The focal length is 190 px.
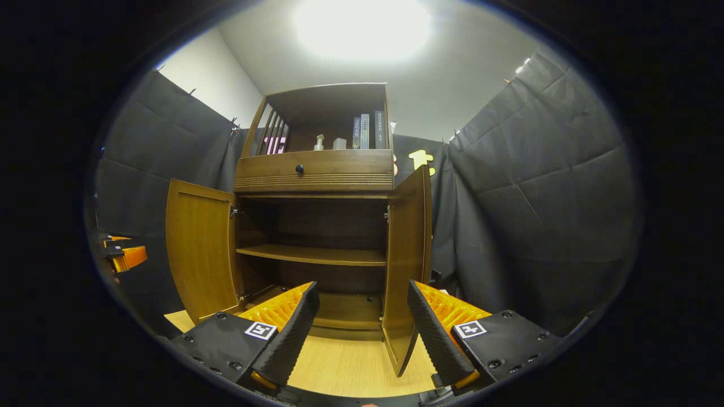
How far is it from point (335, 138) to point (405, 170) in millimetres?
677

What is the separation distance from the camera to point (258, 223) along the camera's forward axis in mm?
691

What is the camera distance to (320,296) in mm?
777

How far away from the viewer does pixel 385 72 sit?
1.411 m

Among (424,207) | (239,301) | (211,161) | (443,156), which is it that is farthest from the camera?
(443,156)

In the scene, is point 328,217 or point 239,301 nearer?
point 239,301

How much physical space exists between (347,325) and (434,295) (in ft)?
1.824

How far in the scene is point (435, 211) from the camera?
1.314 metres

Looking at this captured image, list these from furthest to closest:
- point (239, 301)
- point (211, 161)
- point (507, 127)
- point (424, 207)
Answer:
1. point (211, 161)
2. point (507, 127)
3. point (239, 301)
4. point (424, 207)

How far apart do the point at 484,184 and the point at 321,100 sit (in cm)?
103.5

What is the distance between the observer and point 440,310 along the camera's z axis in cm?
9.2

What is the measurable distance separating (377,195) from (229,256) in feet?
1.795

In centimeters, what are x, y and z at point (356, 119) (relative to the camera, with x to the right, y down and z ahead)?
(-3.4, -45.0, 73.2)

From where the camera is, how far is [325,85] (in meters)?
0.624

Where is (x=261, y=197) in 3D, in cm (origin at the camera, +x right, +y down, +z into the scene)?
(-34.7, -3.9, 54.6)

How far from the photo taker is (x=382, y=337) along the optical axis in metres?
0.474

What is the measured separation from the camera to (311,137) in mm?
940

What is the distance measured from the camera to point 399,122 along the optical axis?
1618 mm

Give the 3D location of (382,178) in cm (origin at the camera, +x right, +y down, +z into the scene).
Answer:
(5.4, -9.5, 52.1)

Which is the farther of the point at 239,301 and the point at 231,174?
the point at 231,174

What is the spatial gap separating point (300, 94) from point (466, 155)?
1164 millimetres

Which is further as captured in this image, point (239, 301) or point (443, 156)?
point (443, 156)

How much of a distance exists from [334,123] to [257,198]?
0.666m
